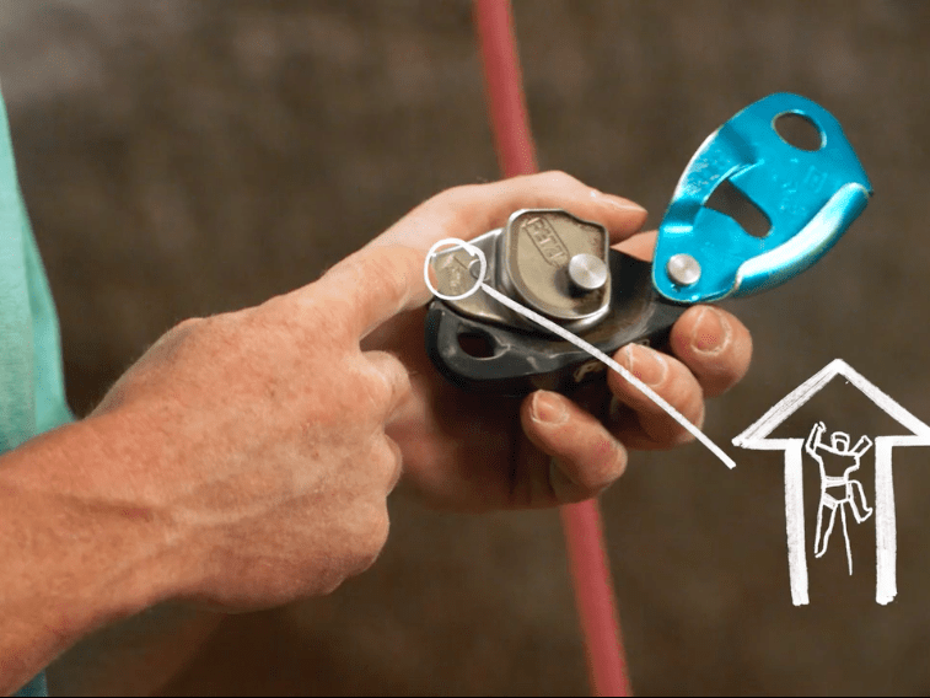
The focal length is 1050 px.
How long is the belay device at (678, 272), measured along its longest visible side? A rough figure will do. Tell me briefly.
About 0.15 meters.

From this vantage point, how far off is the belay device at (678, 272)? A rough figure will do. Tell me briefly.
Its depth is about 0.34 meters.

